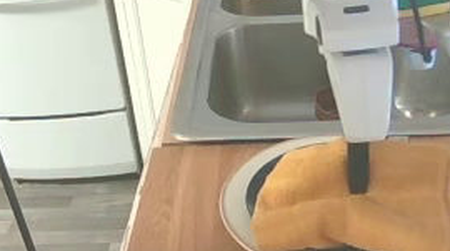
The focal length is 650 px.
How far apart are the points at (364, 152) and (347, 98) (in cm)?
12.3
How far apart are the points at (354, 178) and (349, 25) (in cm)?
19.2
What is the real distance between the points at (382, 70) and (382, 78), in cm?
0.7
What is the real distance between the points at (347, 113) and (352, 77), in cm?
3.2
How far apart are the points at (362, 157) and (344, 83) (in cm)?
13.7
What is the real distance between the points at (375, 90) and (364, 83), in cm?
1.1
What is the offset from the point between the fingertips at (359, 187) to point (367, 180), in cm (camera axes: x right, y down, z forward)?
0.5, -0.8, -1.5
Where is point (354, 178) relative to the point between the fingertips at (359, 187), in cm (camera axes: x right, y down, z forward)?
-0.9, -1.0, -1.4
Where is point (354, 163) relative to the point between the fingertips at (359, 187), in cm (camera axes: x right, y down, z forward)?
-1.1, -2.6, -2.5
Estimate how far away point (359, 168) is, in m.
0.668
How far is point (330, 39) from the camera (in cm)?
54.4
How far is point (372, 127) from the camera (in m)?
0.555
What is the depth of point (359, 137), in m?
0.564
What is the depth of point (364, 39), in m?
0.539
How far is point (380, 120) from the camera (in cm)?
55.2
